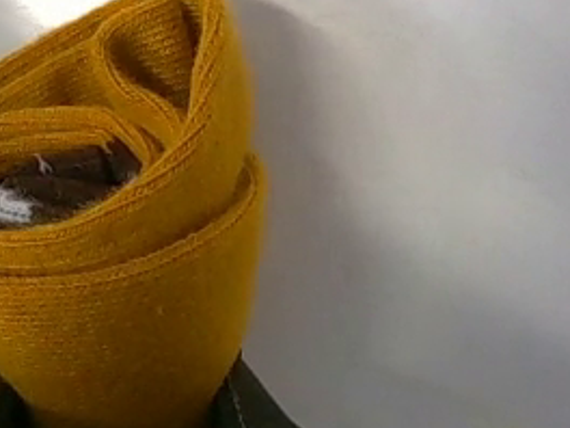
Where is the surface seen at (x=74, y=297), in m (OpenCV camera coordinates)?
(-0.025, 0.010, 0.097)

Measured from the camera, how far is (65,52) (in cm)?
11.9

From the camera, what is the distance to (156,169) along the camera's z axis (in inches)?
3.98

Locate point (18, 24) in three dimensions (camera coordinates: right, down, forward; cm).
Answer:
(-4.6, -3.3, 14.4)

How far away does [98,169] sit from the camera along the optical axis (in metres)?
0.115

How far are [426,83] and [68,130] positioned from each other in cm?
5.5

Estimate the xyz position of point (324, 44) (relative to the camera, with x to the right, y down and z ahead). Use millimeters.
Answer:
(6, -26, 136)

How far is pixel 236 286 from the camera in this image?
113mm

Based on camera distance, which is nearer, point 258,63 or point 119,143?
point 119,143

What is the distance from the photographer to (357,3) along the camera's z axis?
13.3 cm

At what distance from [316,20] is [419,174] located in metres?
0.029

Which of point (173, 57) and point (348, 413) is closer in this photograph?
point (173, 57)

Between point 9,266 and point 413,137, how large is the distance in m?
0.068

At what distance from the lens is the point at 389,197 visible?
5.58 inches

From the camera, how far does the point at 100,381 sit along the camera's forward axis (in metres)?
0.105

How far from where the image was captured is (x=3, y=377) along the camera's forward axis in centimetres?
11.5

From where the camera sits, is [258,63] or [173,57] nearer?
[173,57]

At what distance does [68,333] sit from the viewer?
9.9 centimetres

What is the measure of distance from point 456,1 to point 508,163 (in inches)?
1.01

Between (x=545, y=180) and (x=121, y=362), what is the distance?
0.233ft
